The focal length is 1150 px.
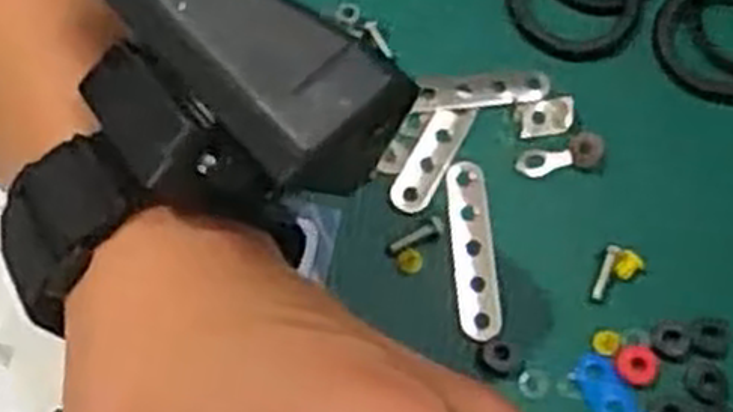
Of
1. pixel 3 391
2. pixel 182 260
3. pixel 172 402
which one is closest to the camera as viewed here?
pixel 172 402

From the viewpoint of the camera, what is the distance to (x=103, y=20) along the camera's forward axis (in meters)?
0.254

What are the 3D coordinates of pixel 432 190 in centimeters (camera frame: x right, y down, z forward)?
(1.8, -0.4, 31.2)

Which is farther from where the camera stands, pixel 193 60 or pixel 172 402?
pixel 193 60

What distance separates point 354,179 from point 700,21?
0.477ft

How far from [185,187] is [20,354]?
9.4 centimetres

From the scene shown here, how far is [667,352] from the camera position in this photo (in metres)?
0.302

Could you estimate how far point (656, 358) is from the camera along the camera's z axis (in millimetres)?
300

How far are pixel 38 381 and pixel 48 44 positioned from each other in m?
0.092

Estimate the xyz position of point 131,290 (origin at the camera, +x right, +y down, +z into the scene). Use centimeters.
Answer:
(-4.5, 1.6, 22.0)

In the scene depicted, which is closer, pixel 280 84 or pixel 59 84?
pixel 280 84

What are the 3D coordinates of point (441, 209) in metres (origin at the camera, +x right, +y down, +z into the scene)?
(0.020, 0.001, 0.311)

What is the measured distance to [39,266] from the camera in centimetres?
23.6

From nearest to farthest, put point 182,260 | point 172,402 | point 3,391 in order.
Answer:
point 172,402
point 182,260
point 3,391

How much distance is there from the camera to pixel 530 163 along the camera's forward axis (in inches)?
12.60

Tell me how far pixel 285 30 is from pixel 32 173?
0.062 m

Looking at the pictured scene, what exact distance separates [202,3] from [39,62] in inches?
1.66

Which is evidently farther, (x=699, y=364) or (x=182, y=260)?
(x=699, y=364)

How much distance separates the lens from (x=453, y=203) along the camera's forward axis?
31.2 cm

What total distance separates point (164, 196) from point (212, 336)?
36mm

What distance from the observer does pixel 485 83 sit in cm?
32.7

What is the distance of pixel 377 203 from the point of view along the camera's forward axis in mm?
312

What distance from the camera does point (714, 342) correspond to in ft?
0.993
